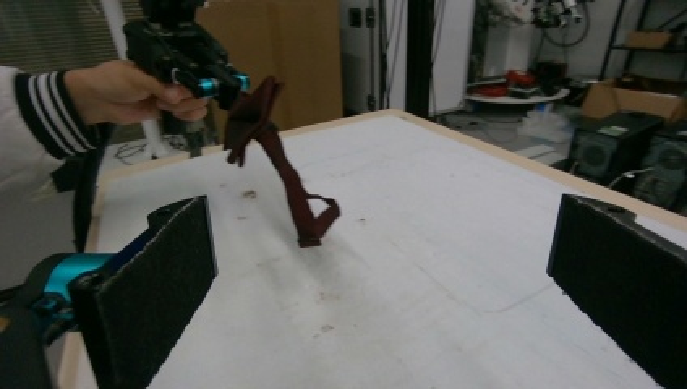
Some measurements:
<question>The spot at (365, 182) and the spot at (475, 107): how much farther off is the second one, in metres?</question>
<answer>Around 2.43 m.</answer>
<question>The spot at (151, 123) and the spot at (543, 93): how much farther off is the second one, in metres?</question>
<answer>Around 0.69 m.</answer>
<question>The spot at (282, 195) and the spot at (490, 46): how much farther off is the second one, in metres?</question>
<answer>Around 2.49 m.</answer>
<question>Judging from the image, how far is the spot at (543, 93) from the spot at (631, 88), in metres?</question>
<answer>Around 0.57 m.</answer>
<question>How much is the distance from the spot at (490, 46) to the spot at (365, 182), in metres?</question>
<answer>Around 3.00 m.</answer>
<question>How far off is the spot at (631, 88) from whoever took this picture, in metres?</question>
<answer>Around 2.25 m.</answer>
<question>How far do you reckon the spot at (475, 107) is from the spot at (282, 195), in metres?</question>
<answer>Around 2.80 m.</answer>
